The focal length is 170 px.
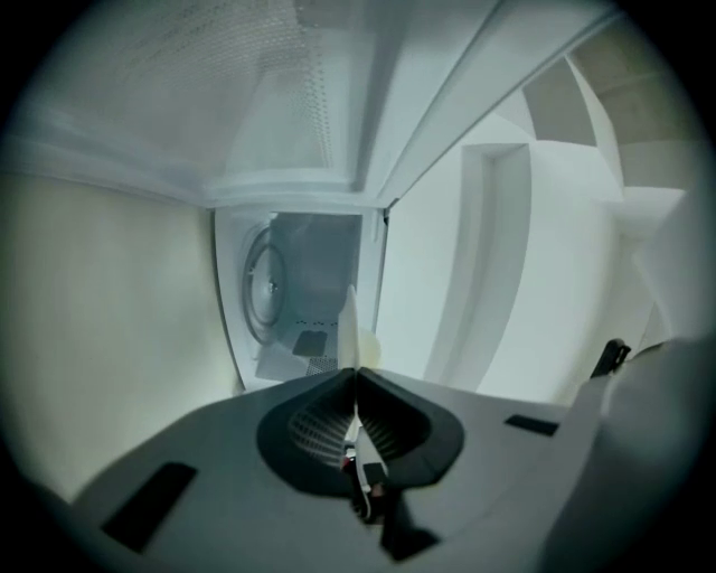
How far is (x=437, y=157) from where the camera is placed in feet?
0.247

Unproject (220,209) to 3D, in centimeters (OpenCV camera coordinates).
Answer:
(-18.1, -10.0, 17.5)

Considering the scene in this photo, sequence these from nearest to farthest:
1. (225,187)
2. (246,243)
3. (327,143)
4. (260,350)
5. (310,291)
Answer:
(327,143), (225,187), (246,243), (260,350), (310,291)

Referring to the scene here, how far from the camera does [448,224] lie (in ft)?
1.602

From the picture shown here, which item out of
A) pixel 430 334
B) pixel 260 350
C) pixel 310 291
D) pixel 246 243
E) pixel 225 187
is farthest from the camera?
pixel 430 334

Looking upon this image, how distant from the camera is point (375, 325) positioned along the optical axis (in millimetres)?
238

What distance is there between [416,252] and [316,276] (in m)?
0.313

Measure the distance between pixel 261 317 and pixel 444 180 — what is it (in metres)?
0.623

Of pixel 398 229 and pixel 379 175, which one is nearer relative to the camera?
pixel 379 175

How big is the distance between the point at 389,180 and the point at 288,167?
0.267ft

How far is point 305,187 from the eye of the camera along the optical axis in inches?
5.57

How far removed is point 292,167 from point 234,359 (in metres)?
0.323

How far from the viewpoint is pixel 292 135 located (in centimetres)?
8.0

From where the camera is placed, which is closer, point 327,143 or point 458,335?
point 327,143

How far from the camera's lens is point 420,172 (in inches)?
3.74

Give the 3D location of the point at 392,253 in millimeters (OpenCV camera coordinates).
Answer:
(102, -98, 502)

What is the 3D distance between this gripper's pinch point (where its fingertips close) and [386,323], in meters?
0.471

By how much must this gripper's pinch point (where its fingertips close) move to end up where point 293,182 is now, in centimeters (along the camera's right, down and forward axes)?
(-6.7, -14.7, 2.5)

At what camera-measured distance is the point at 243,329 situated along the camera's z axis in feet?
0.772

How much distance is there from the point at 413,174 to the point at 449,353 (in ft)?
2.386

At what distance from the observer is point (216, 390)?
0.204m

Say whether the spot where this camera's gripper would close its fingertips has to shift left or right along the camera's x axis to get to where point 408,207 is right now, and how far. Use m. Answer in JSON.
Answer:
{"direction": "right", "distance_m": 0.142}

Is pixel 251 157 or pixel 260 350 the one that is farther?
pixel 260 350

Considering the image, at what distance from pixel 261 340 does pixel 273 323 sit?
0.059m

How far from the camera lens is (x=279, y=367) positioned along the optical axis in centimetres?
27.7

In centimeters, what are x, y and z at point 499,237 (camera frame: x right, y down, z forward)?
(48.1, -16.3, 46.7)

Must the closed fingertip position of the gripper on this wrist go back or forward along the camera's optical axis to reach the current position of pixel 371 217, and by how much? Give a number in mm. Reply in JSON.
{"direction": "forward", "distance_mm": 89}
